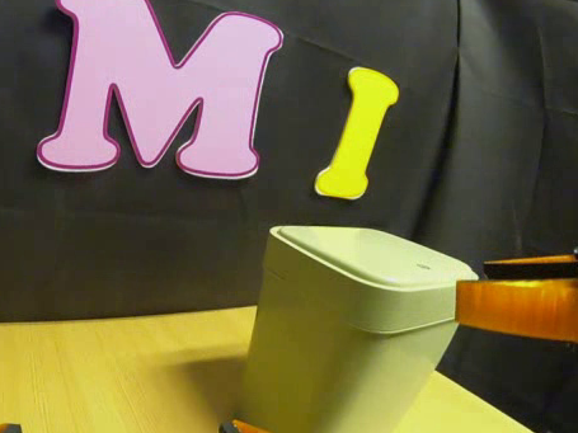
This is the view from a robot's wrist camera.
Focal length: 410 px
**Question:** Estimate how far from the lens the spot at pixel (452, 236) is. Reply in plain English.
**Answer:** Roughly 99.9 cm.

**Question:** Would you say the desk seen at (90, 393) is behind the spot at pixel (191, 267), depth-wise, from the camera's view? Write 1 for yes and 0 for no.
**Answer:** 0

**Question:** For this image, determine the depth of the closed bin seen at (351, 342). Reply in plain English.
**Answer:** That's 35.6 cm.

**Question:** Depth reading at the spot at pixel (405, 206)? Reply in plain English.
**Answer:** I'd say 96.7 cm.

